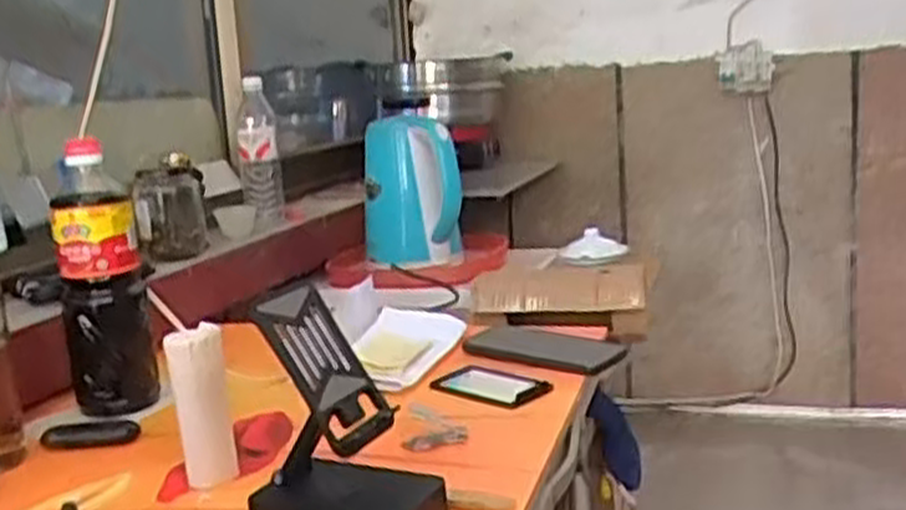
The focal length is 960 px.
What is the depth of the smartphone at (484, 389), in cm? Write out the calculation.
Edge pixels: (430, 383), (552, 389)
Actual size parallel to the image plane ≈ 11.9 cm
Size in pixels = √((552 − 430)² + (389 − 383)²) = 122 px
Depth = focal length × actual size ÷ size in pixels = 960 × 11.9 ÷ 122 = 93.6 cm
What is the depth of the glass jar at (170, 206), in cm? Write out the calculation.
Edge pixels: (164, 153), (173, 261)
Actual size parallel to the image plane ≈ 14.4 cm
Size in pixels = √((173 − 164)² + (261 − 153)²) = 108 px
Depth = focal length × actual size ÷ size in pixels = 960 × 14.4 ÷ 108 = 128.0 cm
